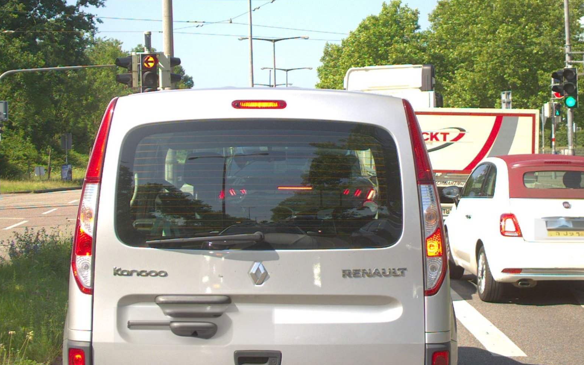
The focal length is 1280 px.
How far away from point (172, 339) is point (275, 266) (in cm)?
56

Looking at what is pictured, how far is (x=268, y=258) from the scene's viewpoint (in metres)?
5.35

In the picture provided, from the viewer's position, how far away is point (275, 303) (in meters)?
5.33

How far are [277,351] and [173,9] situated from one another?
1902cm

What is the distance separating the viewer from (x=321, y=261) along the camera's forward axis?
531 cm

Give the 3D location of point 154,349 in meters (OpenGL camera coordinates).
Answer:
(-0.60, -0.72, -5.53)

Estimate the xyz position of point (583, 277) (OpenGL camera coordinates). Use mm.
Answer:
(2785, -901, -12260)

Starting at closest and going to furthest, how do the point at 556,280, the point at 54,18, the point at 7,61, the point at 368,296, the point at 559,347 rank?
the point at 368,296 < the point at 559,347 < the point at 556,280 < the point at 7,61 < the point at 54,18

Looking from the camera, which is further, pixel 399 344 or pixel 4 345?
pixel 4 345

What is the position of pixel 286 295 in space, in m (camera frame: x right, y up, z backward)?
(-0.02, -0.47, -5.35)

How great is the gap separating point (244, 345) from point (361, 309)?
20.3 inches

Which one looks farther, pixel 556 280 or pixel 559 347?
pixel 556 280

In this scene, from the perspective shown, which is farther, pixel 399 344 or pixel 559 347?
pixel 559 347

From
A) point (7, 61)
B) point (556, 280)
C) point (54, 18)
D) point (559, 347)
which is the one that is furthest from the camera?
point (54, 18)

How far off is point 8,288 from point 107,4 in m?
65.4

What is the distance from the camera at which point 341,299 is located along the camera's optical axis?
5347 millimetres

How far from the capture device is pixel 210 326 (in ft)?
18.0

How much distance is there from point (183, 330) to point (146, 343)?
0.18 m

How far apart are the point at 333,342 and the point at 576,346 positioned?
5328 millimetres

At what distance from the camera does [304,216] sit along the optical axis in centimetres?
542

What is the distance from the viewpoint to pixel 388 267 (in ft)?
17.7

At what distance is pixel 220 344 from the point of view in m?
5.51

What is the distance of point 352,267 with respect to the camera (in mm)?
5354
